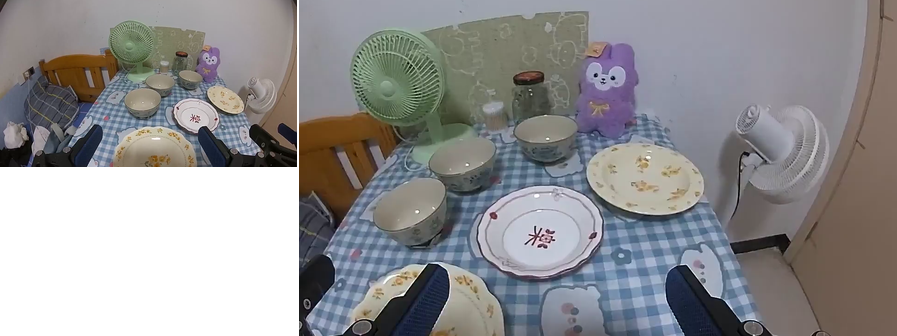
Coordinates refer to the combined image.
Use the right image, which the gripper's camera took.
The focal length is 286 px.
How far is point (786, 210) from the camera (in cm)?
99.0
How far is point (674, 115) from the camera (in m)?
0.733
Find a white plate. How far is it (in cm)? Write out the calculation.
Pixel: (539, 232)
Endpoints: (476, 232), (602, 232)
Apparent span = 602 − 476 = 126 px
Physical span ≈ 17.3 cm
Distance = focal length × physical span / apparent span = 286 × 17.3 / 126 = 39.3 cm
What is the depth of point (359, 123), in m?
0.684
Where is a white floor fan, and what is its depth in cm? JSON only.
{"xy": [781, 153], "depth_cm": 56.2}
